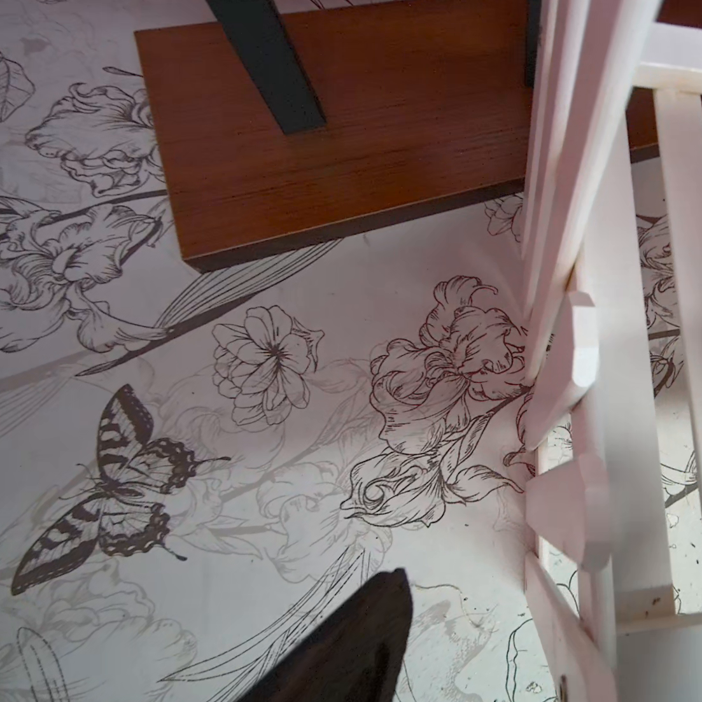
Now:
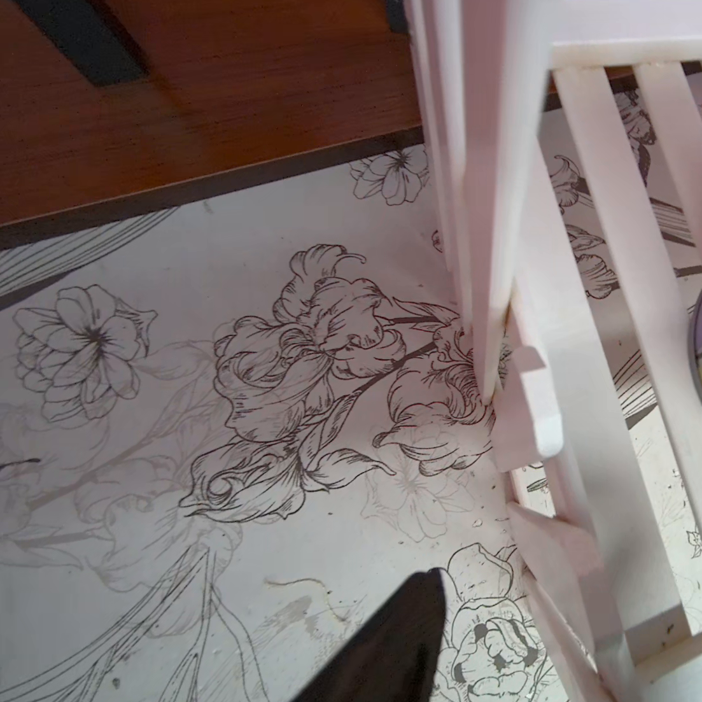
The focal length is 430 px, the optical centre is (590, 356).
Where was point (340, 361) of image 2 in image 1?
[475, 384]
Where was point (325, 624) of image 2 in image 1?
[462, 629]
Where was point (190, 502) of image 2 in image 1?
[349, 505]
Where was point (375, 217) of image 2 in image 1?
[506, 252]
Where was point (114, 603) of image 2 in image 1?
[287, 593]
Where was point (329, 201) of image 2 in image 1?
[467, 237]
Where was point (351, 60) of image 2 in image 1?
[490, 111]
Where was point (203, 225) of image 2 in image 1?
[362, 256]
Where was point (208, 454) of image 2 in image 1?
[364, 462]
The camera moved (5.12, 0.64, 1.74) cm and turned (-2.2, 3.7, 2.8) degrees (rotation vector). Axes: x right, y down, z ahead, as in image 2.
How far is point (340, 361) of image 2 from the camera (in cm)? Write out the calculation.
Same point in image 1: (475, 384)
Lens distortion: small
With the camera's turn undone = (475, 384) rotated by (2.2, -3.7, -2.8) degrees = (446, 374)
Shift in x = 446 - 340 = 106 px
Pixels from centre = 446 - 590 = -144 px
Depth = (focal length * move right - pixels from centre * move ahead) / shift = (430 * 5.12 - (-144) * 1.74) / 106 = (2201.6 - (-250.56)) / 106 = 2452.16 / 106 = 23.1 cm
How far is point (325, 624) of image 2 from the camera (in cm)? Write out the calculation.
Same point in image 1: (462, 629)
Lens distortion: small, but non-square pixels can throw off triangulation
Depth by eye: about 20.1 cm
